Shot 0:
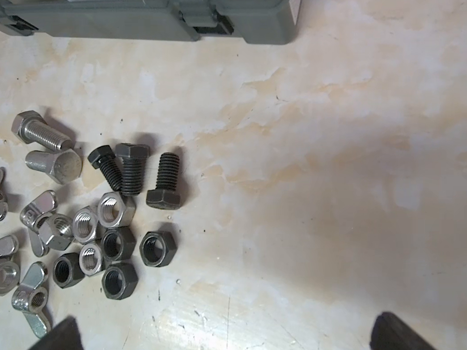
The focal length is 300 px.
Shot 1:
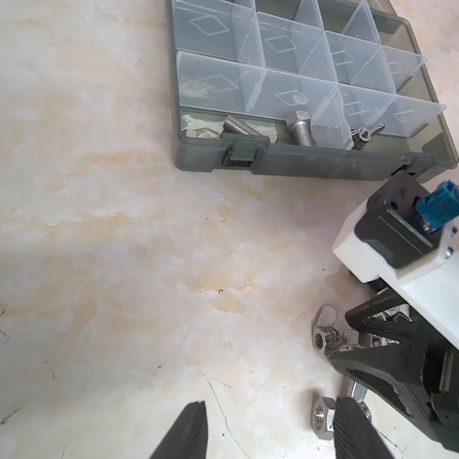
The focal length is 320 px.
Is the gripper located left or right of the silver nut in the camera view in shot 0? right
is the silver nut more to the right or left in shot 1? right
